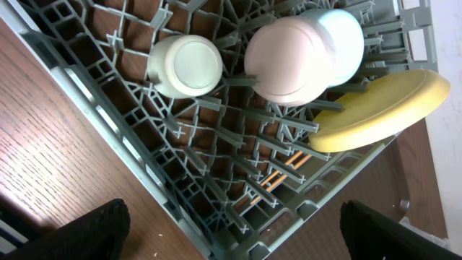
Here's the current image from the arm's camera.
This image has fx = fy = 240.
Operator: I'm aiming for the dish rack @ (207, 147): left or right from here?
Robot: Left
Operator: Compute the distance along the gripper's forward axis from the finger tips to the yellow plate @ (406, 94). Report lengths in centimeters.
Robot: 19.1 centimetres
Operator: How far to the side of the end effector does the yellow plate @ (406, 94) lie, in centimeters?
Robot: 20.4 centimetres to the right
Operator: Robot self-check: advance 12 centimetres in gripper direction; still short of the dish rack @ (207, 147)? Write 1 for yes and 0 for no.
Robot: 1
